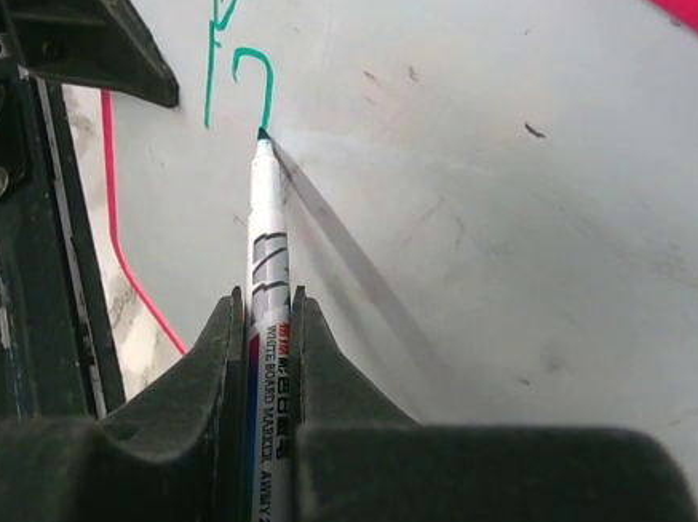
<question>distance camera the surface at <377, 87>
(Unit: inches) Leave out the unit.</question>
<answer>5.5</answer>
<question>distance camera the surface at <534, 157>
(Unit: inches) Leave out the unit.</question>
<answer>4.7</answer>
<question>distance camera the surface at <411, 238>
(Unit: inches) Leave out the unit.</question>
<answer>6.0</answer>
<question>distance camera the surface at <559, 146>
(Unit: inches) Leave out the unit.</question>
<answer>4.5</answer>
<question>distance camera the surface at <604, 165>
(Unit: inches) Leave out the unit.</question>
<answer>4.3</answer>
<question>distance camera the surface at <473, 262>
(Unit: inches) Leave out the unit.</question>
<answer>5.6</answer>
